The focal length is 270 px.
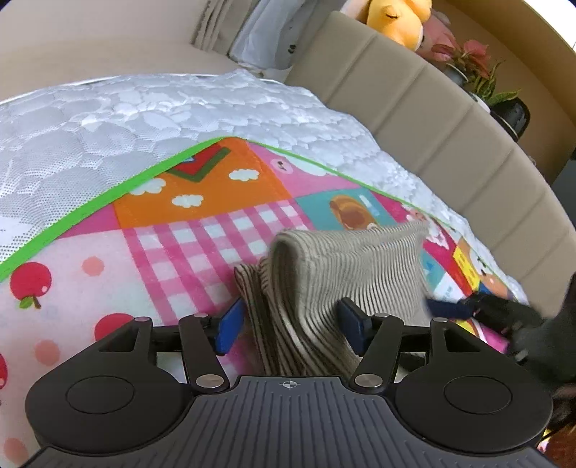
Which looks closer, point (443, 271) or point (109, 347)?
point (109, 347)

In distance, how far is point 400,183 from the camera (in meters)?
0.60

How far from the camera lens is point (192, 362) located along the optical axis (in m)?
0.07

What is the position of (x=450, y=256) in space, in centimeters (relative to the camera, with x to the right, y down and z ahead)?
(29.4, 3.3, 42.6)

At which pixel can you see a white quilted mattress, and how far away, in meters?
(108,118), 0.243 meters

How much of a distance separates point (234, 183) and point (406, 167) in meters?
0.66

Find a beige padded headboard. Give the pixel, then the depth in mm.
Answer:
(432, 126), 672 mm

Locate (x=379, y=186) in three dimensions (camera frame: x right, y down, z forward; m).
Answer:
(0.177, -0.101, 0.499)

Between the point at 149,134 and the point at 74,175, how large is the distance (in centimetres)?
11.2

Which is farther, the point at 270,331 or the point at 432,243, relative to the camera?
the point at 432,243

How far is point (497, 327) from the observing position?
171mm

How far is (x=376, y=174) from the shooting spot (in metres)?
0.53

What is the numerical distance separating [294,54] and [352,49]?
2.613 ft

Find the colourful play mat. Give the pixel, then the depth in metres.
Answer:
(201, 229), 0.208 metres

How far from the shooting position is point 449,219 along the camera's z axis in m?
0.65

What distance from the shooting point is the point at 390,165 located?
661 mm

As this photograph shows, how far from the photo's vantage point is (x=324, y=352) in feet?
0.41

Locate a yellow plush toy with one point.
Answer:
(399,17)

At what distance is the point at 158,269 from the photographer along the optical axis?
16.3cm

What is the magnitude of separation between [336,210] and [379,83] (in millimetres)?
610

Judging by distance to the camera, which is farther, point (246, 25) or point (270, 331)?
point (246, 25)
